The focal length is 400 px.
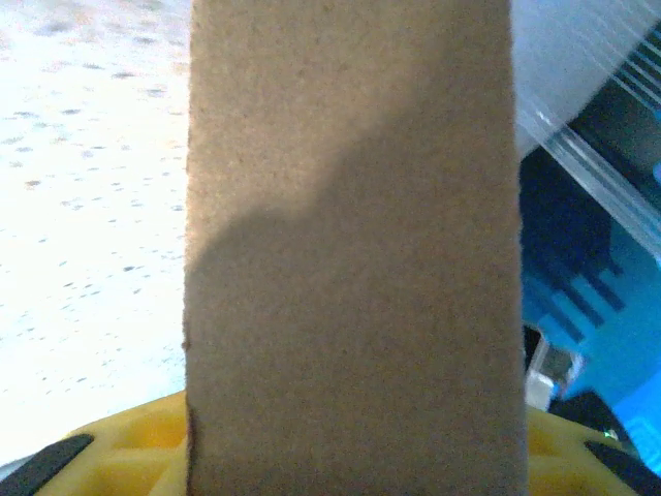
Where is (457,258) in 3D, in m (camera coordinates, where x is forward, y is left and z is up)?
(0.053, -0.017, -0.002)

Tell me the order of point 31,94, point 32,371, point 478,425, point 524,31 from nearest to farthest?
point 478,425 → point 31,94 → point 32,371 → point 524,31

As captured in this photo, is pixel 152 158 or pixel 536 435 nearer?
pixel 536 435

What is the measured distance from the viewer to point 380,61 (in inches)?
2.13

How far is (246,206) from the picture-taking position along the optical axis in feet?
0.181

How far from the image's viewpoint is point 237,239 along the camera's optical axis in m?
0.055

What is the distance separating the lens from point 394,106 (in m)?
0.054

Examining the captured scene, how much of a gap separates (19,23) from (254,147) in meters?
0.056

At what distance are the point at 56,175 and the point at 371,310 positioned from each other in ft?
0.314

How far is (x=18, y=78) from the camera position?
0.079 m

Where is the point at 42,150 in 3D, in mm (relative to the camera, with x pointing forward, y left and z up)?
(96, 69, 23)

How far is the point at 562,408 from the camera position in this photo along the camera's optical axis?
0.306 metres

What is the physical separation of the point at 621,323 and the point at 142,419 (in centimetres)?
80.6

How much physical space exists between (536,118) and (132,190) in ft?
1.548

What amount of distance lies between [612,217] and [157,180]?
0.792 metres

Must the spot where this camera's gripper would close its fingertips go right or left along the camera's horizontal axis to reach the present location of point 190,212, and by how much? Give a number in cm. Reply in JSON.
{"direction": "left", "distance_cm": 2.1}

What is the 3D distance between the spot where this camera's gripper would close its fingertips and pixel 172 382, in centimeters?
33.9

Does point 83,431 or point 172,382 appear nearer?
point 83,431

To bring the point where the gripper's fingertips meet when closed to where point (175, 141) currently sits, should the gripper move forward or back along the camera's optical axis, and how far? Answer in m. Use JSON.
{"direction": "forward", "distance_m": 0.029}

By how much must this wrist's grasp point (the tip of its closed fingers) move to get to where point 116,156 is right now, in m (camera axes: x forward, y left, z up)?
(0.019, 0.061, 0.060)

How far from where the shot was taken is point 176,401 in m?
0.075

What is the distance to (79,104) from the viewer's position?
9.2cm

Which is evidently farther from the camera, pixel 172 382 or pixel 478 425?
pixel 172 382

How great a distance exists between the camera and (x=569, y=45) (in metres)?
0.309

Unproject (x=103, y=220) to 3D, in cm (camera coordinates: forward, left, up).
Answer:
(13.0, 7.4, 0.9)

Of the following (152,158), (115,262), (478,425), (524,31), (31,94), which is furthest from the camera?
(524,31)
